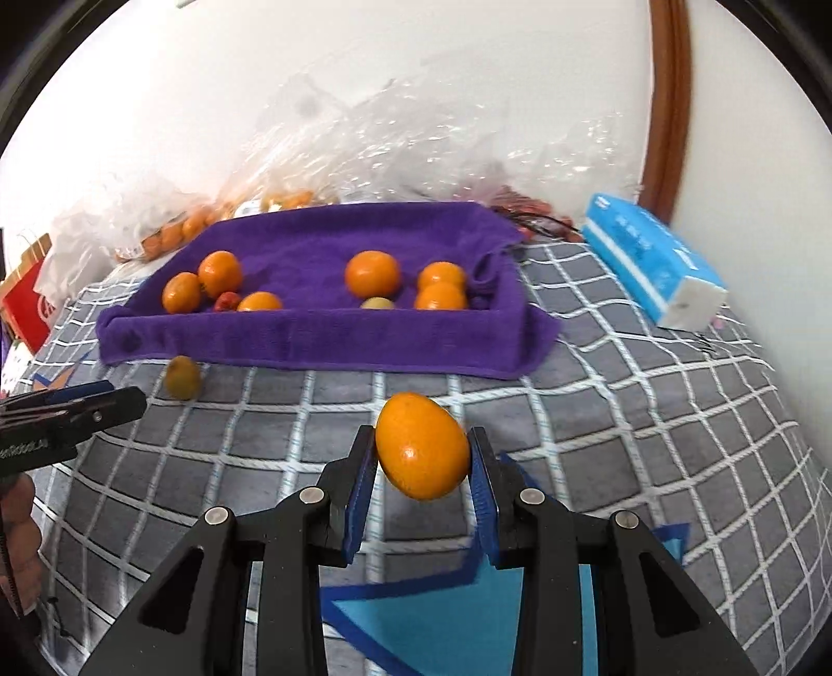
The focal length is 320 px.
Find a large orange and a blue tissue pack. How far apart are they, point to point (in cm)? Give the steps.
Large orange: at (423, 449), depth: about 9.8 cm
Blue tissue pack: at (680, 291), depth: about 18.4 cm
Difference across the image: about 21.3 cm
Depth difference = 18.4 - 9.8 = 8.6 cm
Distance = sqrt(difference across the image^2 + depth difference^2) = sqrt(21.3^2 + 8.6^2) = 23.0 cm
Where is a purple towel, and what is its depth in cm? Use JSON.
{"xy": [293, 254], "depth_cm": 30.3}
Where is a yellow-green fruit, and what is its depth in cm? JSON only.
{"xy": [183, 378], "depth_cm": 16.0}
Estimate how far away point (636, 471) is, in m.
0.124
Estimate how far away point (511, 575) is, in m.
0.101
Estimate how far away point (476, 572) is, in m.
0.104
